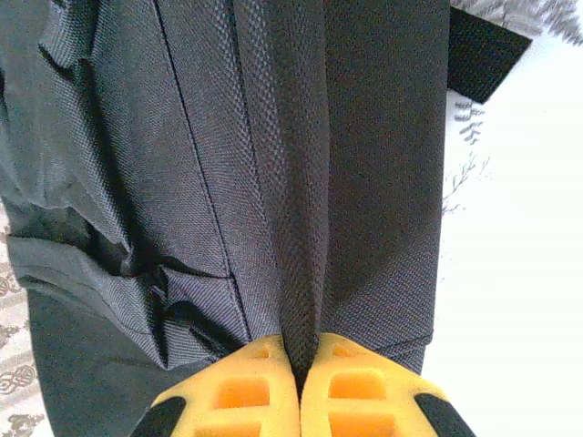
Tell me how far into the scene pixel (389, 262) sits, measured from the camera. 4.4 inches
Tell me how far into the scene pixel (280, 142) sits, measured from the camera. 2.9 inches
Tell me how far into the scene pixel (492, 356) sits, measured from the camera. 6.2 inches
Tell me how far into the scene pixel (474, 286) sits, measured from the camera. 6.2 inches
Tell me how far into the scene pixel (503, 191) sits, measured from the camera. 5.6 inches
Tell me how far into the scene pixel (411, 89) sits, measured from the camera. 4.3 inches
